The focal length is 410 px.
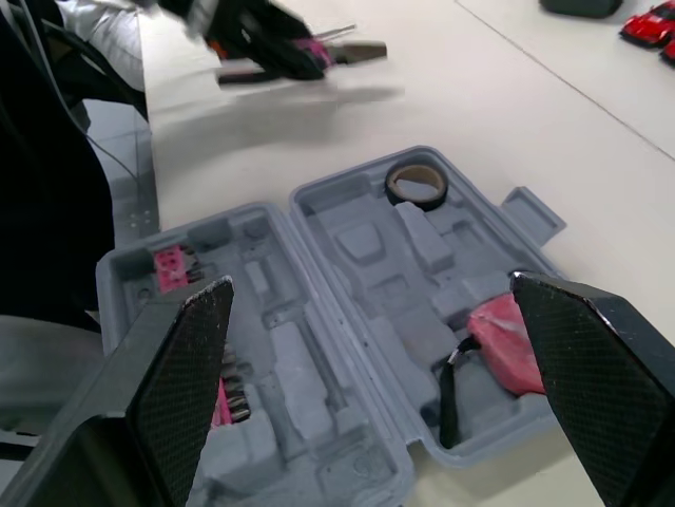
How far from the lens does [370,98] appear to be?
39.3cm

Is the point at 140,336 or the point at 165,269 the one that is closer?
the point at 140,336

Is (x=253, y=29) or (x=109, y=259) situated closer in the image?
(x=109, y=259)

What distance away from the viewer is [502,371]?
20.8cm

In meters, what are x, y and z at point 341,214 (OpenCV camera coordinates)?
(0.001, -0.028, 0.292)

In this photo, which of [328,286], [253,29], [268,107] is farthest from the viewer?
[268,107]

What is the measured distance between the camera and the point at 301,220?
0.912ft

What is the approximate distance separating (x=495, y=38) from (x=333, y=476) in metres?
0.469

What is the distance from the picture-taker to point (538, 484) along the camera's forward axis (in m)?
0.185

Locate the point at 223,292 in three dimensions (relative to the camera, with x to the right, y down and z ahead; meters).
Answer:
(-0.026, 0.008, 0.094)

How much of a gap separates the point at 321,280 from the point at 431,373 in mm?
82

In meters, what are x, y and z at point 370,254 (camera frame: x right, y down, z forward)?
(0.020, -0.001, 0.268)

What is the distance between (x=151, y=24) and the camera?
1.888 ft

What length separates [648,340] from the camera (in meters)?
0.065

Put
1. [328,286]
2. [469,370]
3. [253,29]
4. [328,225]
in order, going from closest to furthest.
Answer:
1. [469,370]
2. [328,286]
3. [328,225]
4. [253,29]

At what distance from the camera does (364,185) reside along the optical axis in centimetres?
30.7

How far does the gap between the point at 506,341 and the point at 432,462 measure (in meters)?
0.070

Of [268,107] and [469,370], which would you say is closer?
[469,370]

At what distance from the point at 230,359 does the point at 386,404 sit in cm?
8.9

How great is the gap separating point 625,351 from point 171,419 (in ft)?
0.236

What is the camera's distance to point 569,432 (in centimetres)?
8.1

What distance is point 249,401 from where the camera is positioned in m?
0.211

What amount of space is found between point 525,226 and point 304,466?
18.6cm
